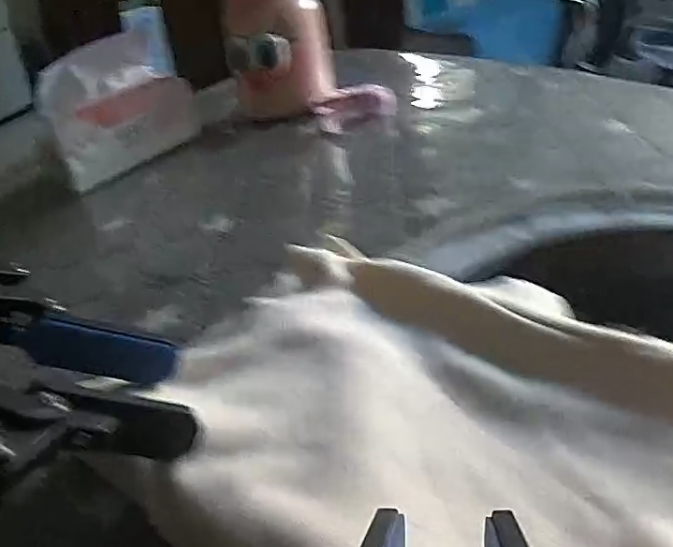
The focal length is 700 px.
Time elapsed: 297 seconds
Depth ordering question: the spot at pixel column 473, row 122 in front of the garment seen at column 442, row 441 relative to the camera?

no

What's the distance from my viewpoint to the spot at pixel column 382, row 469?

approximately 8.0 inches

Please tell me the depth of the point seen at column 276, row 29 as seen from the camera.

approximately 22.0 inches

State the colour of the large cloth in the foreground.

Cream or off-white

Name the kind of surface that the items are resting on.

A shiny grey countertop

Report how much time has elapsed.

The time elapsed is 297 seconds.

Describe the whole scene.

A pale cloth is bunched up in the foreground on a shiny grey countertop, beside a dark rounded opening that looks like a sink. Further back are a white and pink pack and a pinkish object with what look like big eyes. Parts of a dark gripper show at the left, and two prong tips show at the bottom edge.

